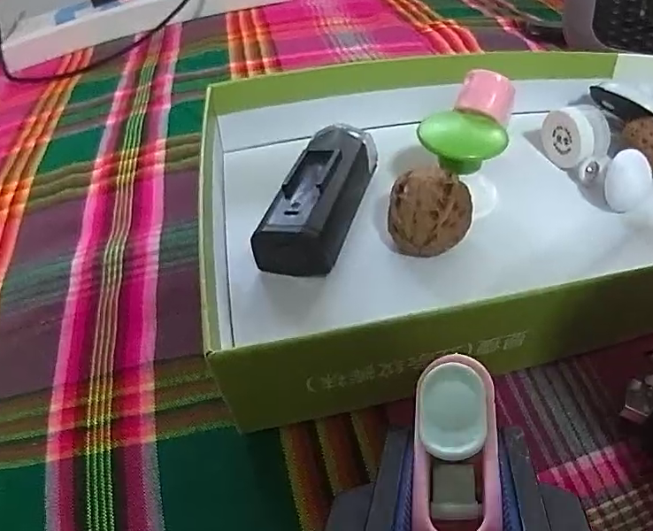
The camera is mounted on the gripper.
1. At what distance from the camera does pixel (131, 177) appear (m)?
0.242 m.
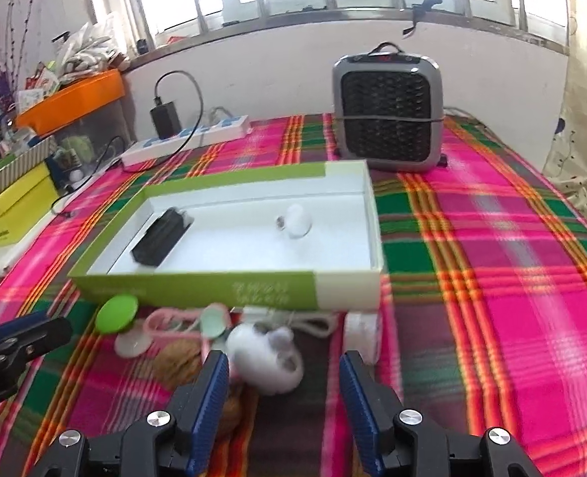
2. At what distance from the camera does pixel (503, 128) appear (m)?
0.538 m.
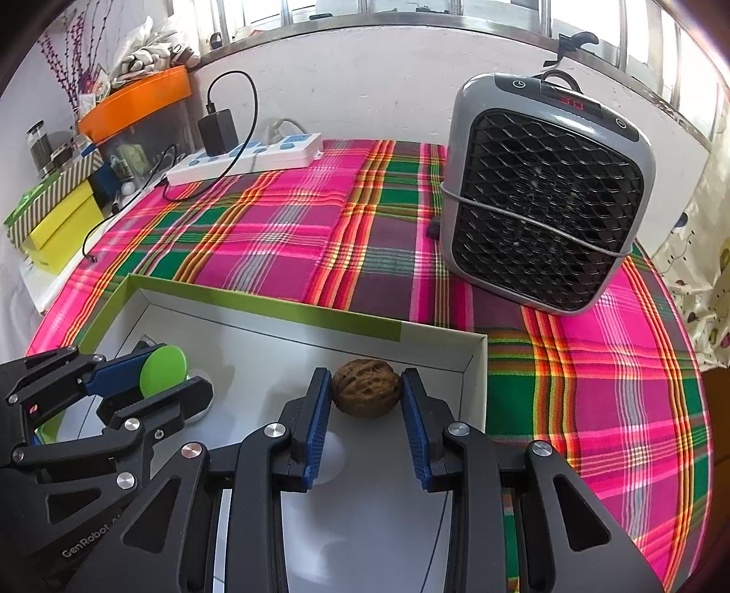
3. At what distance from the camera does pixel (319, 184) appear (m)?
0.277 m.
